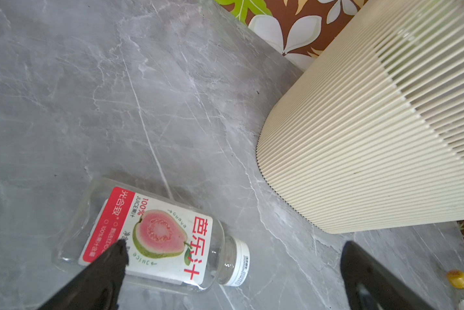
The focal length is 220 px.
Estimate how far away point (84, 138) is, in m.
0.225
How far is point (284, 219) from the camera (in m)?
0.309
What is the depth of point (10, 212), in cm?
17.3
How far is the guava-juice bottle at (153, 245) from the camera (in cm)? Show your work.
True size ≈ 7.9 cm
Endpoints: (145, 287), (164, 198)
Size in pixels = √((164 - 145)² + (287 - 198)²) = 91 px
Depth = focal length · true size / size in pixels = 220 · 7.9 / 91 = 19.1 cm
